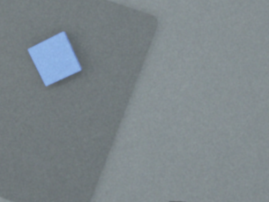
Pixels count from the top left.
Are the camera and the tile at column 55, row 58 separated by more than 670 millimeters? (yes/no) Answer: no
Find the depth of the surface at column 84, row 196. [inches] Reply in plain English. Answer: From the viewpoint of this photo, the surface at column 84, row 196 is 16.9 inches away.
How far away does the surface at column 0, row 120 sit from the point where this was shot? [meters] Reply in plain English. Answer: Looking through the camera, the surface at column 0, row 120 is about 0.394 meters away.
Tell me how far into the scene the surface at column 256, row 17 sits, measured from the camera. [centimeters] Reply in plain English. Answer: The surface at column 256, row 17 appears at a camera distance of 37.5 centimeters.
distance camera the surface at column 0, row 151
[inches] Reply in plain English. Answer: Relative to the camera, the surface at column 0, row 151 sits at a depth of 16.0 inches.
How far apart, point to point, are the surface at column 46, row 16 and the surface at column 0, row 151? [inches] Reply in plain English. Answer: Measured in 3D, the distance from the surface at column 46, row 16 to the surface at column 0, row 151 is 8.7 inches.
